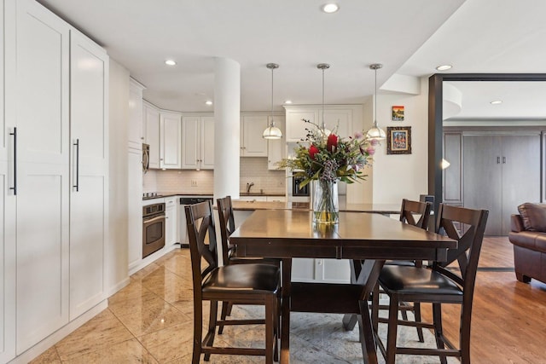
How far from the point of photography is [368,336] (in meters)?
1.76

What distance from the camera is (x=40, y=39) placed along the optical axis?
2047 millimetres

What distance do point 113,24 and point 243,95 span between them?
2222 millimetres

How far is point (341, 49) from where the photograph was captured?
115 inches

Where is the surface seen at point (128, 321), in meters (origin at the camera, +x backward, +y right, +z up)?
(-2.54, -1.16, -1.12)

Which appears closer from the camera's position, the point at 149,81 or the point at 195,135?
the point at 149,81

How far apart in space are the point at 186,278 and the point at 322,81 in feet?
9.34

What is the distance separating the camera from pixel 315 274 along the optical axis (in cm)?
314

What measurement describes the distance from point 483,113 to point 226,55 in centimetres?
571

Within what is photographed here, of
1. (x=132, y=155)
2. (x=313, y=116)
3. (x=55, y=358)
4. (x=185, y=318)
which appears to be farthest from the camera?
(x=313, y=116)

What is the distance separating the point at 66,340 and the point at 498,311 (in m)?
3.44

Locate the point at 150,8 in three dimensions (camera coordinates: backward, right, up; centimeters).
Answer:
(-224, -86, 123)

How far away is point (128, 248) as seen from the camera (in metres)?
3.54

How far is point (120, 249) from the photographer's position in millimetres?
3314

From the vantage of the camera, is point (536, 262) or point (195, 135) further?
point (195, 135)

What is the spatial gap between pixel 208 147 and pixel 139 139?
179 centimetres

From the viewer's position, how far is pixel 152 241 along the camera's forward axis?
4344 mm

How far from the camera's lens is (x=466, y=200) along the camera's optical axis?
259 inches

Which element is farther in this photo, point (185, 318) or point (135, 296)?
point (135, 296)

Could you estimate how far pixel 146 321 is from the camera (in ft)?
8.29

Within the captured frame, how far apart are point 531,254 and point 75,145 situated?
14.7 feet

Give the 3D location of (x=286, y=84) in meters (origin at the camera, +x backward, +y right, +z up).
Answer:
(-4.04, 0.17, 1.24)

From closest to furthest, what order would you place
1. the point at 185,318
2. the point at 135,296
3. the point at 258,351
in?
the point at 258,351, the point at 185,318, the point at 135,296
